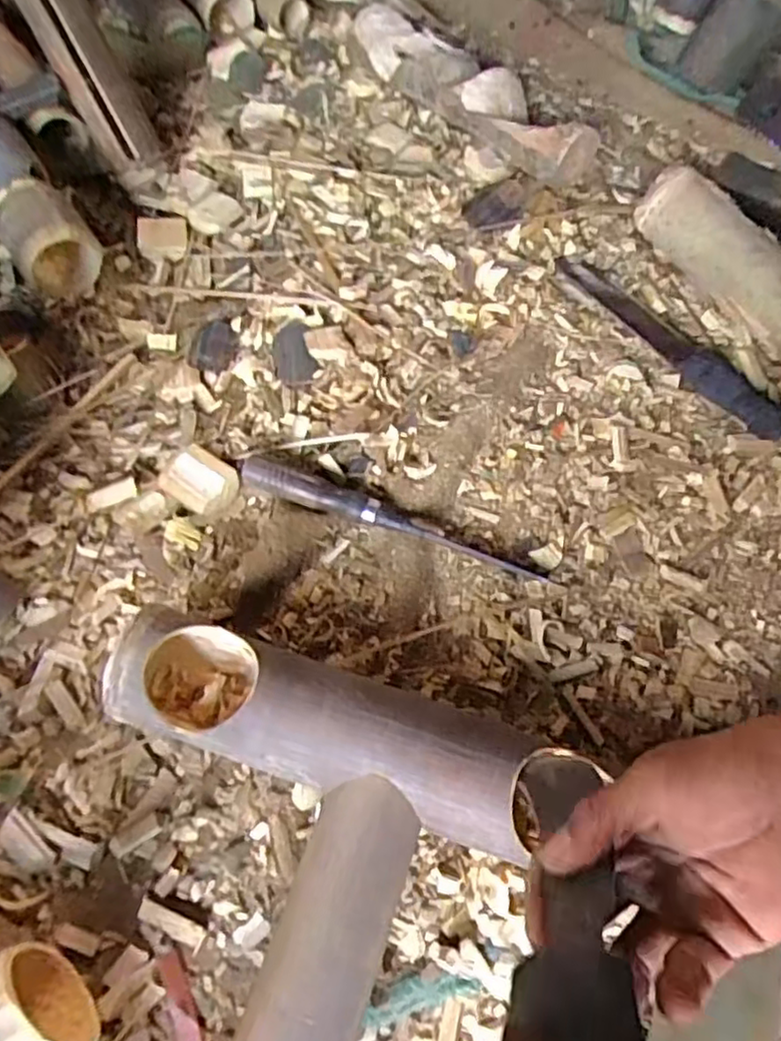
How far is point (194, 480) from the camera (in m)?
0.525
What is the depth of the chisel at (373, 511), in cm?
51.6
